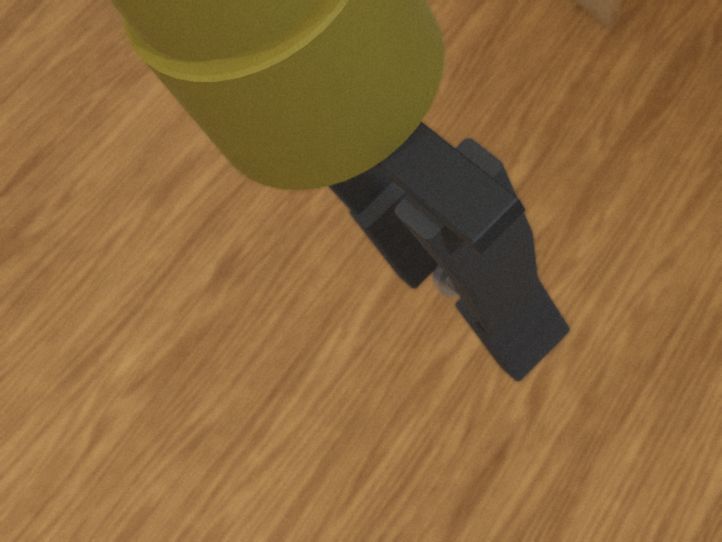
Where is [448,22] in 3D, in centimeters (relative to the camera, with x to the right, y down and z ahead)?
(10.7, -30.2, 205.8)

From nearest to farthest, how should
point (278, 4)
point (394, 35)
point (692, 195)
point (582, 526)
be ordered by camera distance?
1. point (278, 4)
2. point (394, 35)
3. point (582, 526)
4. point (692, 195)

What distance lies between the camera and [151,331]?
1714mm

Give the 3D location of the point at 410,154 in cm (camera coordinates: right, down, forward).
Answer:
(1.1, -2.7, 38.7)

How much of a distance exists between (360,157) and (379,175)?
0.318 ft

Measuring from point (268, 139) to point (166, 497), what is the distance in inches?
48.52

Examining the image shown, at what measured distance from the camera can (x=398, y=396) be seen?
1.655 meters

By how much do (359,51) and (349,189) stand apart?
0.118 m

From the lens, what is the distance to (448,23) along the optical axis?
2057 millimetres

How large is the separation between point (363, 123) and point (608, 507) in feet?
4.054

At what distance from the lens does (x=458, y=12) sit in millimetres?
2072

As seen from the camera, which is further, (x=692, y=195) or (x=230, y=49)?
(x=692, y=195)

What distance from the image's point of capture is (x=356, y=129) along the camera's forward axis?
37.6 cm

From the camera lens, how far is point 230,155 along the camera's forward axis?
1.284 ft

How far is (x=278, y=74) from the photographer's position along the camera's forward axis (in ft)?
1.164

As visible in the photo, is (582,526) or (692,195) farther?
(692,195)

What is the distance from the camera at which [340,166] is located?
1.261ft

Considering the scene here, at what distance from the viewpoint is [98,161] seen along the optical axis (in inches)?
74.32

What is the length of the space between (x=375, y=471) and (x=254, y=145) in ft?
4.051

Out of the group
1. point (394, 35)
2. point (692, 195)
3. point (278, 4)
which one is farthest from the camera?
point (692, 195)

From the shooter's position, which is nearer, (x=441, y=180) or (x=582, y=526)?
(x=441, y=180)

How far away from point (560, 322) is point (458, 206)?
11.2 centimetres

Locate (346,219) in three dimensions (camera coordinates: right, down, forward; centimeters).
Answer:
(-1.6, -5.5, 182.4)
